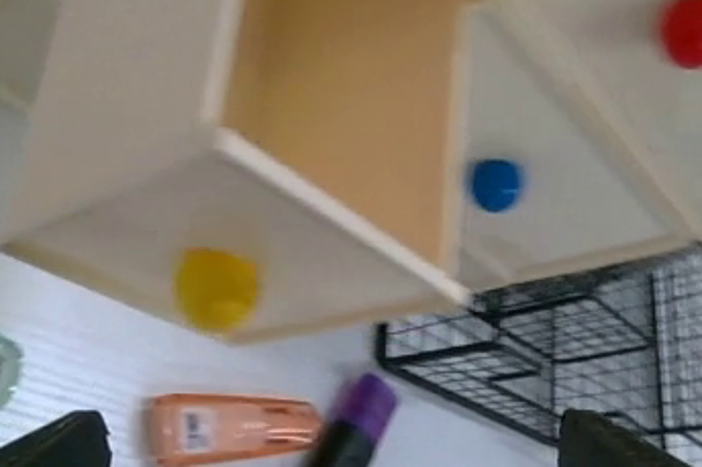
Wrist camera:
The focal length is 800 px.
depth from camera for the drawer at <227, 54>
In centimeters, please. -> 14 centimeters or so.
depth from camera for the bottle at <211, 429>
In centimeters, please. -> 30 centimeters or so.
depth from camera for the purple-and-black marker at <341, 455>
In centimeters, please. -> 35 centimeters or so.
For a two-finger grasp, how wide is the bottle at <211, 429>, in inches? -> Best guess: 1 inch.
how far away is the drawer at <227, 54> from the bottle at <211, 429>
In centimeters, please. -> The distance is about 18 centimeters.
